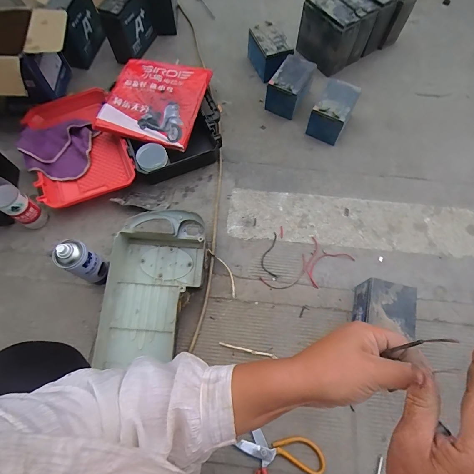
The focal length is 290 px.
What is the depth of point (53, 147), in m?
0.819
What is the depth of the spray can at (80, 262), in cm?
66.1
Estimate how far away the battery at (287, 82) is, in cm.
94.5
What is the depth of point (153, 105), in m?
0.846
